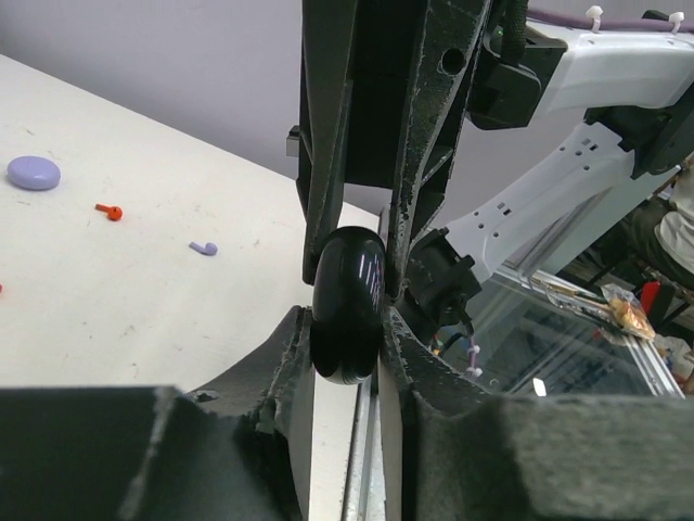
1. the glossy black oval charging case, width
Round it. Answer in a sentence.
I'd put it at 2cm.
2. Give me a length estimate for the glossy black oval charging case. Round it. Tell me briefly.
Roughly 5cm.
